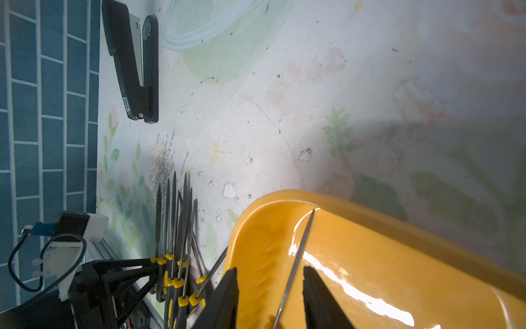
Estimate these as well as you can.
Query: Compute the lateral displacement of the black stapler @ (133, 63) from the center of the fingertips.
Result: The TCP must translate sideways to align with the black stapler @ (133, 63), by 7.6 inches left.
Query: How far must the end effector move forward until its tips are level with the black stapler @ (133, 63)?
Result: In the pointing direction, the distance still to close between the jaws and the black stapler @ (133, 63) is 9.4 inches.
